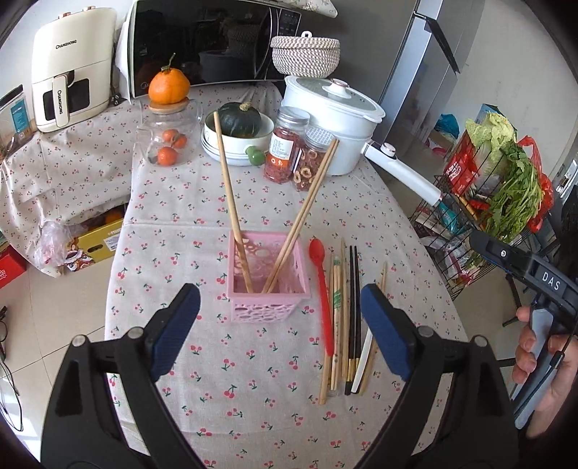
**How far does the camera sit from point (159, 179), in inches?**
14.9

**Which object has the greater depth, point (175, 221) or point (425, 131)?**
point (425, 131)

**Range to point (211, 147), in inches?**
16.2

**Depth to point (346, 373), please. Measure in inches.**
9.1

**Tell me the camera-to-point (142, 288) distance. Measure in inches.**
10.0

